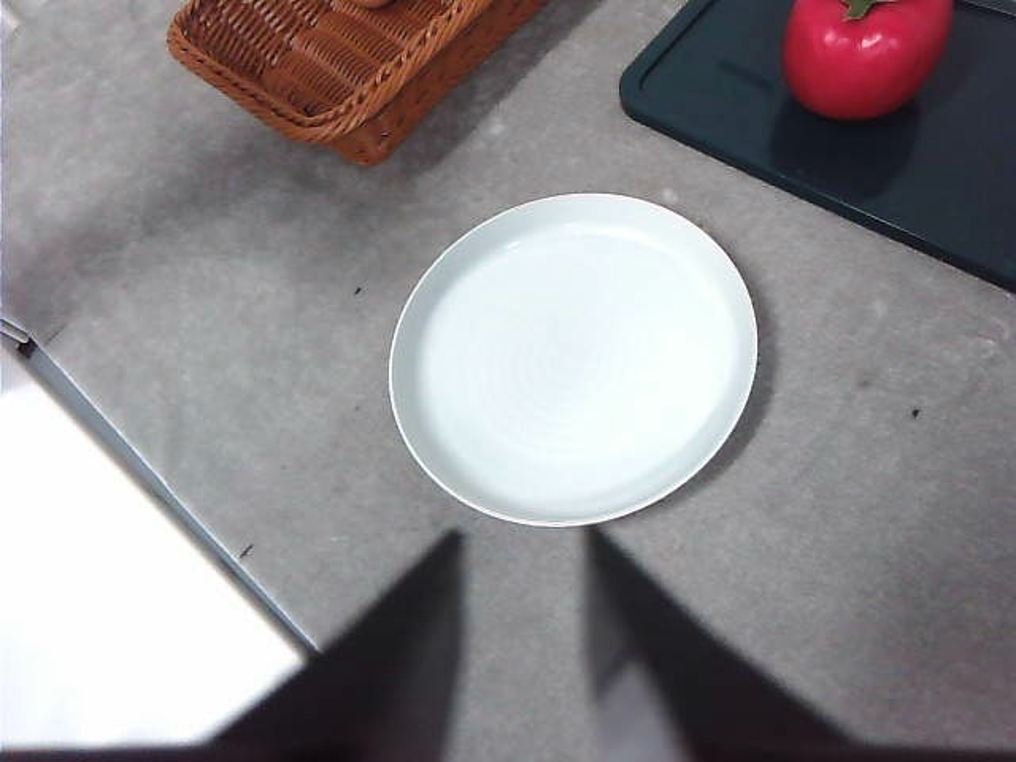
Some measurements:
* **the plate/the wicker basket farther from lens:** The wicker basket
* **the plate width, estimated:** 0.183 metres
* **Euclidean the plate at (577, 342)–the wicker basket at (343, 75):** 0.280 metres
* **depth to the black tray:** 0.366 metres
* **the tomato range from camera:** 0.341 metres
